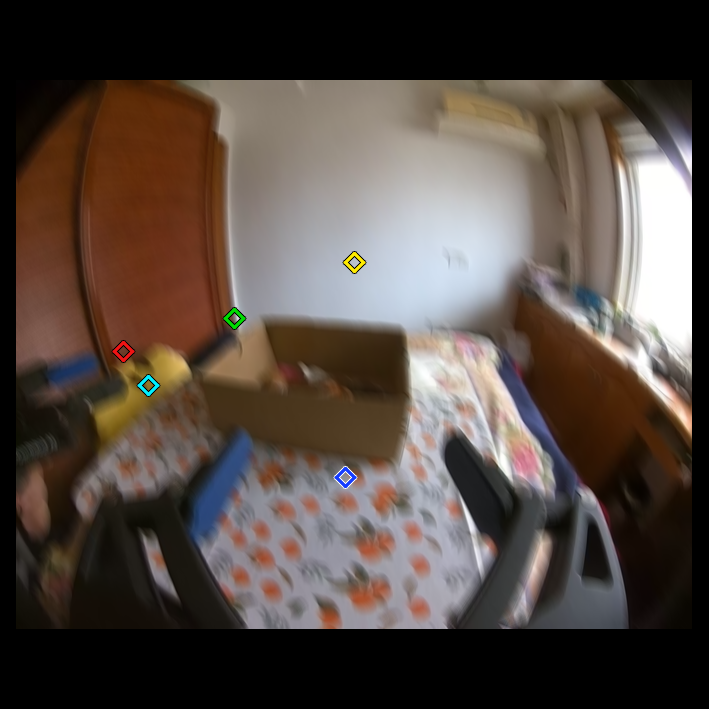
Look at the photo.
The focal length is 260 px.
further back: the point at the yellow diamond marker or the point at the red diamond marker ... the point at the yellow diamond marker
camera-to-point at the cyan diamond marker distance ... 599 millimetres
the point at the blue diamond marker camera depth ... 340 millimetres
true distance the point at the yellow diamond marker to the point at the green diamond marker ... 1234 millimetres
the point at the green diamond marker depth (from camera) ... 2293 millimetres
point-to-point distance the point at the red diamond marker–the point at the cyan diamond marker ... 237 millimetres
